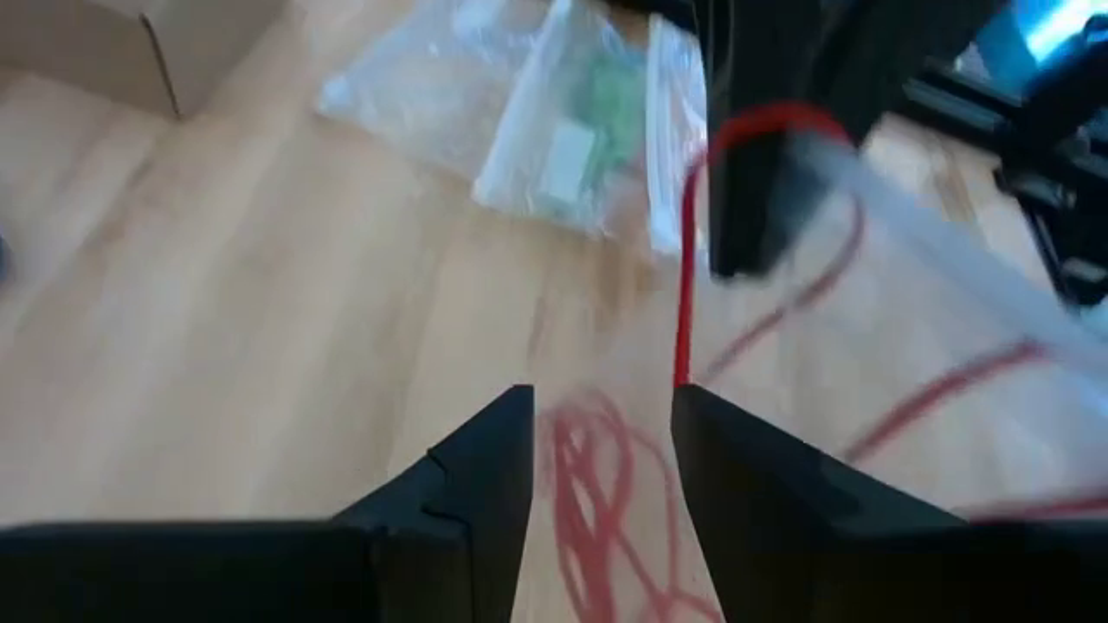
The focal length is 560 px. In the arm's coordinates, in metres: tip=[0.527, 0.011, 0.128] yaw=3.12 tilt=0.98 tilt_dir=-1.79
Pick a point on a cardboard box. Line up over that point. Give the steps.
Cardboard box: at (148, 51)
Going straight down, the gripper lands at: (496, 544)
Offset right in the image ≈ -0.159 m
Offset up in the image ≈ 0.162 m
Image right, in the arm's axes = (cos(yaw), sin(yaw)) = (cos(3.12), sin(3.12)) = (-1.000, 0.022)
Image up, in the arm's axes = (-sin(yaw), cos(yaw)) = (-0.022, -1.000)
Move = offset right · image right + offset up · image up = -0.159 · (-1.000, 0.022) + 0.162 · (-0.022, -1.000) = (0.155, -0.165) m
New position = tip + move = (0.527, 0.011) + (0.155, -0.165) = (0.682, -0.154) m
Length of the move = √(0.155² + (-0.165)²) = 0.226 m
Already lined up (within 0.02 m)? 0.226 ≥ 0.02, so no
